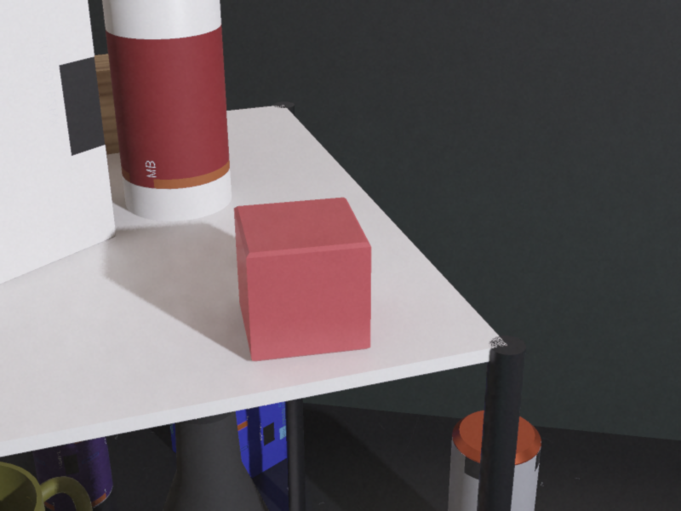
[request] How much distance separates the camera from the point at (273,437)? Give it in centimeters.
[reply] approximately 74.8cm
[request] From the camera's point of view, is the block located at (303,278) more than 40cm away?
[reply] no
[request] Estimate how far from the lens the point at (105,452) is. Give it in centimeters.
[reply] approximately 71.2cm
